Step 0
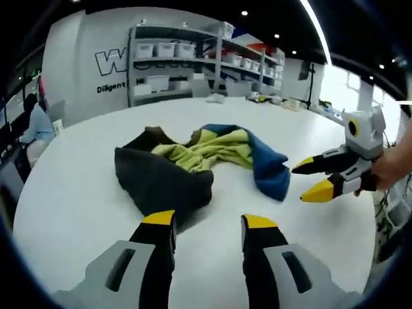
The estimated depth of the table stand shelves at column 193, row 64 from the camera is 2.5 meters.
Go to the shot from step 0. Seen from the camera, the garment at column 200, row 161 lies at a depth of 0.2 meters.
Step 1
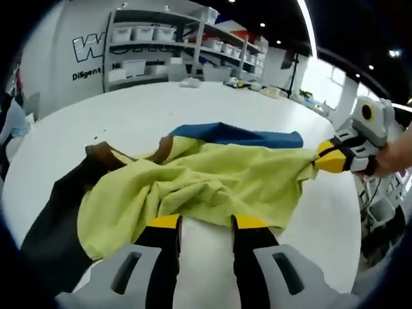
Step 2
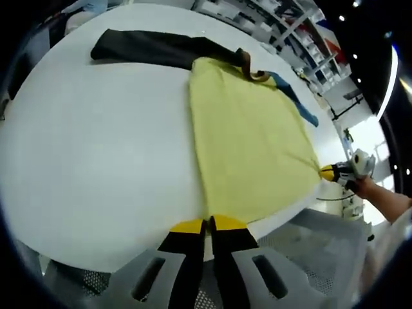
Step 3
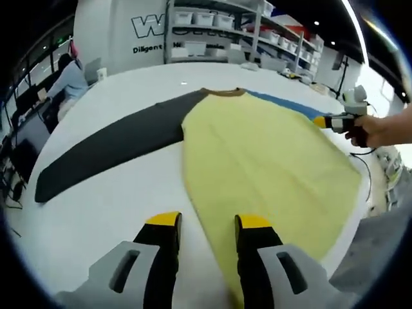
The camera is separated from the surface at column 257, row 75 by 0.7 meters.
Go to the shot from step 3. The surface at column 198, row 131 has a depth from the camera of 0.2 meters.
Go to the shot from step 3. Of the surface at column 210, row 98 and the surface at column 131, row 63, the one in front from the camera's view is the surface at column 210, row 98.
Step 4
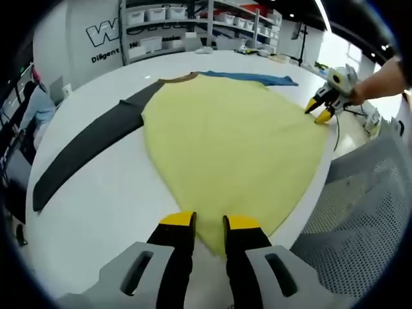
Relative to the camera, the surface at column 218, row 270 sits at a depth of 0.1 meters.
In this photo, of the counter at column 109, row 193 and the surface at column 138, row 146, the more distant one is the surface at column 138, row 146.
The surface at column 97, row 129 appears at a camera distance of 0.2 meters.
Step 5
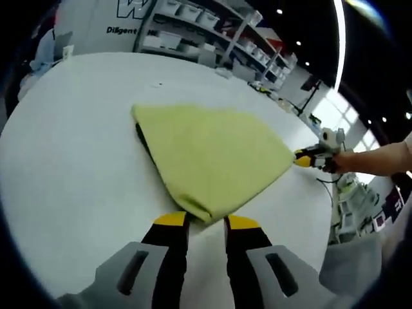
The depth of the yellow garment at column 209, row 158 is 0.2 meters.
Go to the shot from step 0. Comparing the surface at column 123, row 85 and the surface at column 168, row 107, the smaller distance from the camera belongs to the surface at column 168, row 107.
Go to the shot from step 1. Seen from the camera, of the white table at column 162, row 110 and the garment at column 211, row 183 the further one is the white table.
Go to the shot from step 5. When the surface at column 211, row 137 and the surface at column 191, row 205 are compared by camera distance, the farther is the surface at column 211, row 137.
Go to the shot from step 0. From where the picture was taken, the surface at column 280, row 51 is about 3.6 meters away.
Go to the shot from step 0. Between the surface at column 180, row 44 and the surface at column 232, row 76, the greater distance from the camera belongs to the surface at column 232, row 76.
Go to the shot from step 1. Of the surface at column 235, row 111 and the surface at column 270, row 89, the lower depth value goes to the surface at column 235, row 111.
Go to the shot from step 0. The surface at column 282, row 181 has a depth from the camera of 0.2 meters.
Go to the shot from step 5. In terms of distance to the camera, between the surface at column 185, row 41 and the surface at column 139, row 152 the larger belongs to the surface at column 185, row 41.
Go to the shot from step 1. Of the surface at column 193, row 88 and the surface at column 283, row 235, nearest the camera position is the surface at column 283, row 235.
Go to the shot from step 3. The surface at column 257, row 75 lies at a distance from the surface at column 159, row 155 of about 0.8 meters.
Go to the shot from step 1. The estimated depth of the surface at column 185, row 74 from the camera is 1.9 meters.
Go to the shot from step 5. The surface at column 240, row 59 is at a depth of 2.9 meters.
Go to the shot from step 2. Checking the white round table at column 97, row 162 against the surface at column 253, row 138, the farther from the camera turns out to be the surface at column 253, row 138.
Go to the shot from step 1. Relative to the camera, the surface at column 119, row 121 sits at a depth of 0.3 meters.
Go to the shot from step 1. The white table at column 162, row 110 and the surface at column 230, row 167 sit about 0.3 meters from each other.
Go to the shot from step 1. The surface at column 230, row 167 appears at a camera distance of 0.2 meters.
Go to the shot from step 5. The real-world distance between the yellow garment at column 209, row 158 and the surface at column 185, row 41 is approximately 2.8 meters.
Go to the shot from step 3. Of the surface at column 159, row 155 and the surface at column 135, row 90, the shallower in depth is the surface at column 159, row 155.
